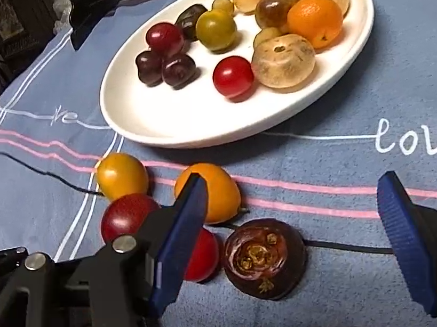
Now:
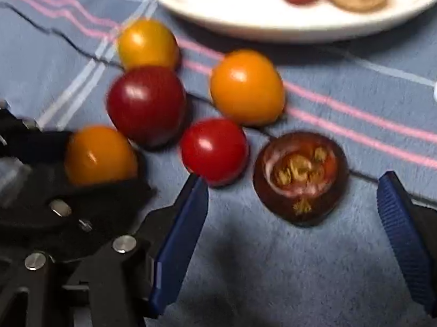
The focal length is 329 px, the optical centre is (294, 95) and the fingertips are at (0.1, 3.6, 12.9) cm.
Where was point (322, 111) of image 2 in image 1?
[276, 194]
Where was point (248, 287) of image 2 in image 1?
out of view
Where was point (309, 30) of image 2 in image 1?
[250, 124]
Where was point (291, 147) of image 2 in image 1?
[245, 238]
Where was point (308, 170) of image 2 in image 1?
[264, 254]
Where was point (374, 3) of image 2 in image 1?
[304, 77]
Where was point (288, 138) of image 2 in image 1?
[242, 230]
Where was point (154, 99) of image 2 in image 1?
[135, 223]
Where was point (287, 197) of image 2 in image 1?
[251, 280]
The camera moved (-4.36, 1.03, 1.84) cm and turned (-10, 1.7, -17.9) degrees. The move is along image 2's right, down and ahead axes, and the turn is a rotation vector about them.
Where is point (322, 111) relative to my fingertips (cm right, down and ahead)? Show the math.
Match in image 1: (276, 194)
Lens distortion: small
Without the rotation = (276, 194) rotated by (10, -1.7, 17.9) degrees = (247, 124)
Parallax in x = 247 - 322 = -75 px
Pixels from centre = 247 - 294 = -47 px
Depth = (focal length · move right - pixels from centre · move ahead) / parallax = (329 · (-4.36) - (-47) · 1.84) / (-75) = (-1434.44 - (-86.48)) / (-75) = -1347.96 / (-75) = 18.0 cm
Right of the camera = (x - centre x) · depth / focal length = (322 - 294) · 18.0 / 329 = 1.5 cm
Down from the camera = (y - centre y) · depth / focal length = (111 - 95) · 18.0 / 329 = 0.9 cm
Offset = (right, down, depth) - fingertips = (1.5, 0.9, 18.0) - (0.1, 3.6, 12.9) = (1.4, -2.7, 5.1) cm
Between the fingers? no
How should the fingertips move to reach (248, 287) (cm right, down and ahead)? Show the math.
Match in image 1: out of view, so can't triangulate
Depth by eye ≈ 12.0 cm
Right of the camera ≈ -1.9 cm
Down from the camera ≈ 8.1 cm
Offset = (right, down, depth) - fingertips = (-1.9, 8.1, 12.0) - (0.1, 3.6, 12.9) = (-2.0, 4.5, -0.9) cm
Between the fingers? no
